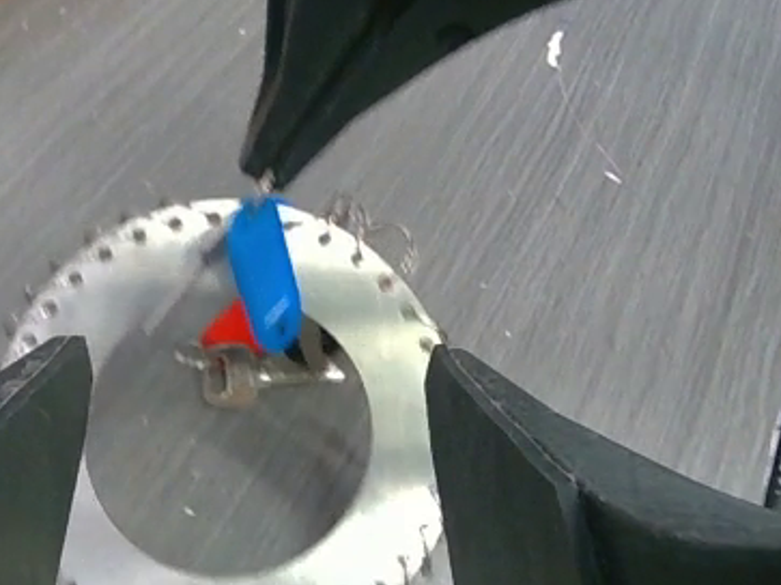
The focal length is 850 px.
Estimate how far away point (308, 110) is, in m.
0.215
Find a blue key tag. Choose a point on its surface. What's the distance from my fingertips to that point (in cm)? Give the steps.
Where the fingertips would meet: at (255, 358), depth ≈ 14.9 cm
Blue key tag: at (259, 257), depth ≈ 22.4 cm
Forward = object depth - fingertip depth = 22.4 - 14.9 = 7.5 cm
Right of the fingertips ≈ 0.0 cm
Down from the fingertips ≈ -1.8 cm
Total distance = √(forward² + right² + down²) = √(7.5² + 0.0² + (-1.8)²) = 7.7 cm
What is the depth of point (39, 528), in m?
0.118
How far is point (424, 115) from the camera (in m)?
0.409
